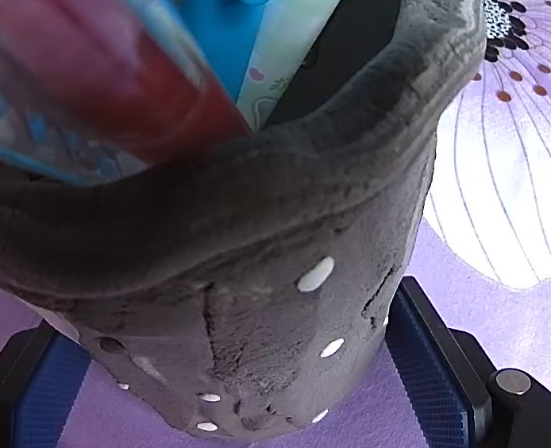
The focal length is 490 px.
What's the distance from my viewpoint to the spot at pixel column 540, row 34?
19 centimeters, roughly.
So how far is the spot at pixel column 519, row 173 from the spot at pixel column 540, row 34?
They're about 9 centimeters apart.
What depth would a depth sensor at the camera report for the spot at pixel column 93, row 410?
12 centimeters.
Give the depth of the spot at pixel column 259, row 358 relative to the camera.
Roughly 7 centimeters from the viewpoint.
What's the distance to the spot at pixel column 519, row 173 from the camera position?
I'd estimate 15 centimeters.
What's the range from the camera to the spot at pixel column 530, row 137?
16 centimeters or so.
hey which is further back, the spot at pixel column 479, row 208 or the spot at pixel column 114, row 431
The spot at pixel column 479, row 208 sits farther back.
